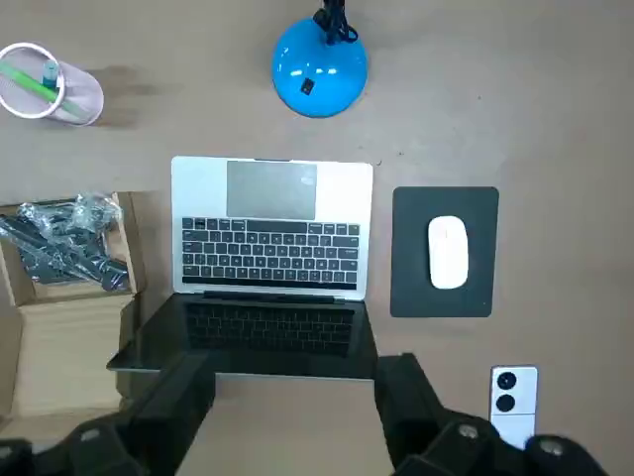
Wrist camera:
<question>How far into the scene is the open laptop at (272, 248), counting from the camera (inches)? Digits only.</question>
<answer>23.5</answer>
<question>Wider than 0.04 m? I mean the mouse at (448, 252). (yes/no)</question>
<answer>Yes.</answer>
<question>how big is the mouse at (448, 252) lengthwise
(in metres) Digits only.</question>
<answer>0.112</answer>
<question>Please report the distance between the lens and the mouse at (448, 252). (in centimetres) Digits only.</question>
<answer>57.7</answer>
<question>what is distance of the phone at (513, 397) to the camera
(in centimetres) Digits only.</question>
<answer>63.3</answer>
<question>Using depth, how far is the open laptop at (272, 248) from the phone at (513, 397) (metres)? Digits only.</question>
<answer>0.468</answer>
